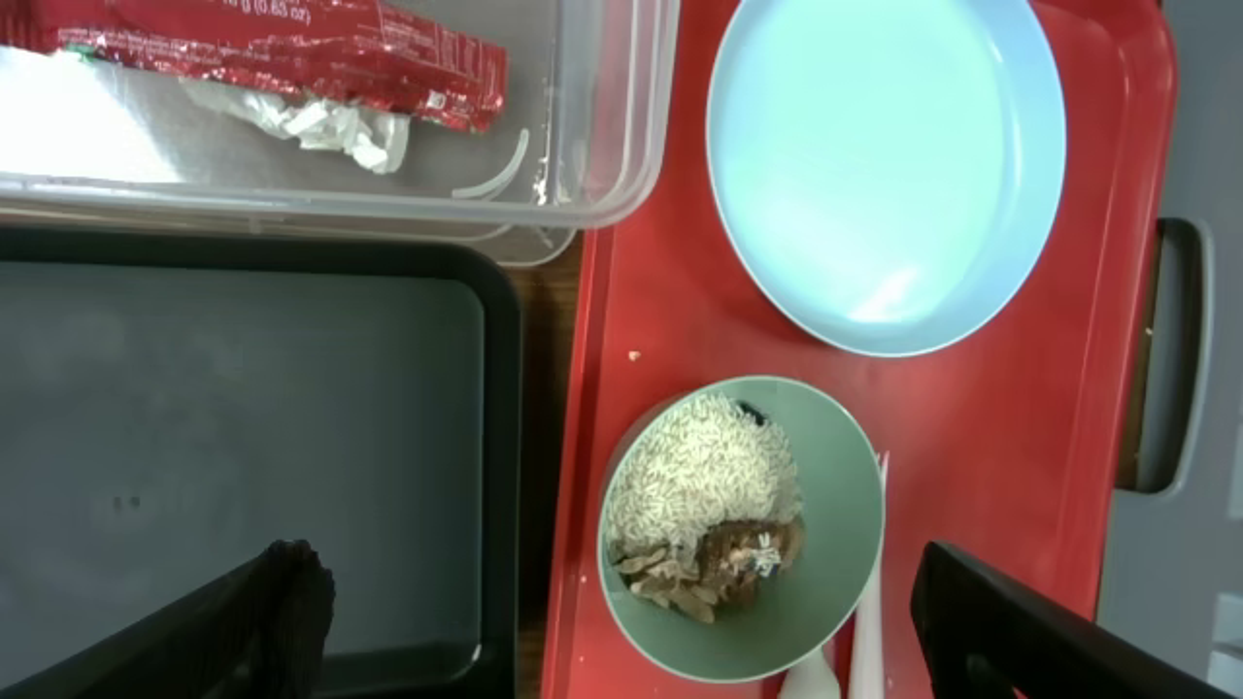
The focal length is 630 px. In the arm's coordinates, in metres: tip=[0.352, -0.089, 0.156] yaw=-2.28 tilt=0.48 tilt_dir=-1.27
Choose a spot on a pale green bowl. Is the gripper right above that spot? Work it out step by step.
Pale green bowl: pixel (740, 649)
Going straight down, the gripper lands at: (519, 425)
Offset right in the image ≈ 0.089 m
Offset up in the image ≈ -0.096 m
Image right, in the arm's axes = (cos(yaw), sin(yaw)) = (cos(-2.28), sin(-2.28)) = (-0.651, -0.759)
Image up, in the arm's axes = (-sin(yaw), cos(yaw)) = (0.759, -0.651)
Move = offset right * image right + offset up * image up = 0.089 * (-0.651, -0.759) + (-0.096) * (0.759, -0.651) = (-0.131, -0.005) m
New position = tip + move = (0.352, -0.089) + (-0.131, -0.005) = (0.221, -0.094) m
Length of the move = sqrt((-0.131)^2 + (-0.005)^2) = 0.131 m
Lined up (within 0.02 m)? 0.131 >= 0.02, so no
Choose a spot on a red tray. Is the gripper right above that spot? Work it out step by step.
Red tray: pixel (991, 416)
Going straight down, the gripper lands at: (519, 425)
Offset right in the image ≈ 0.245 m
Offset up in the image ≈ -0.011 m
Image right, in the arm's axes = (cos(yaw), sin(yaw)) = (cos(-2.28), sin(-2.28)) = (-0.651, -0.759)
Image up, in the arm's axes = (-sin(yaw), cos(yaw)) = (0.759, -0.651)
Move = offset right * image right + offset up * image up = 0.245 * (-0.651, -0.759) + (-0.011) * (0.759, -0.651) = (-0.168, -0.179) m
New position = tip + move = (0.352, -0.089) + (-0.168, -0.179) = (0.184, -0.268) m
Length of the move = sqrt((-0.168)^2 + (-0.179)^2) = 0.245 m
Lined up (within 0.02 m)? 0.245 >= 0.02, so no
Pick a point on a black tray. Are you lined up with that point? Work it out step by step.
Black tray: pixel (261, 387)
Going straight down, the gripper lands at: (519, 425)
Offset right in the image ≈ -0.090 m
Offset up in the image ≈ 0.011 m
Image right, in the arm's axes = (cos(yaw), sin(yaw)) = (cos(-2.28), sin(-2.28)) = (-0.651, -0.759)
Image up, in the arm's axes = (-sin(yaw), cos(yaw)) = (0.759, -0.651)
Move = offset right * image right + offset up * image up = -0.090 * (-0.651, -0.759) + 0.011 * (0.759, -0.651) = (0.067, 0.061) m
New position = tip + move = (0.352, -0.089) + (0.067, 0.061) = (0.419, -0.028) m
Length of the move = sqrt(0.067^2 + 0.061^2) = 0.091 m
Lined up (within 0.02 m)? 0.091 >= 0.02, so no
